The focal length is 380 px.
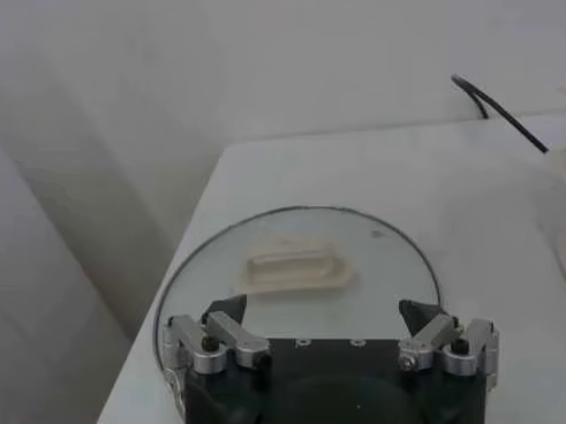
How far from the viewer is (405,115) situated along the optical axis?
0.632 metres

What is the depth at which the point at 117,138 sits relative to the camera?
694mm

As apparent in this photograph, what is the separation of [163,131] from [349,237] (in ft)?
1.368

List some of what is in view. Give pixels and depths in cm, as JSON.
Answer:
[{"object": "white knob", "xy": [293, 265], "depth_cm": 34.2}]

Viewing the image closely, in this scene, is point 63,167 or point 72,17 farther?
point 63,167

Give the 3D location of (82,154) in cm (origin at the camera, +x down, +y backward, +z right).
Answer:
(-10.5, -71.9, -37.0)

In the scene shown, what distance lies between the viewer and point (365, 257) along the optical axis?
0.403m

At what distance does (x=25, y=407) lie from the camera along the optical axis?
0.561 metres

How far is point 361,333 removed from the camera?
0.333m

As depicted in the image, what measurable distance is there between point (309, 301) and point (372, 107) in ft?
1.275

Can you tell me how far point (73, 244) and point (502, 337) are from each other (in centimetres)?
85.0

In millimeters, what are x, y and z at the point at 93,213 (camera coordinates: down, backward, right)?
(4, -800, -388)

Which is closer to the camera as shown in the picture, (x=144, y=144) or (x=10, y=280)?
(x=10, y=280)

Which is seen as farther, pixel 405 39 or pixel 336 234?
pixel 405 39

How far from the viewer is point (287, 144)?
643mm

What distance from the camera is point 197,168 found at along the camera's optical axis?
2.360ft

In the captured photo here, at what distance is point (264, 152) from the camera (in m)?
0.632

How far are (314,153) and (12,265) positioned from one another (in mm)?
466
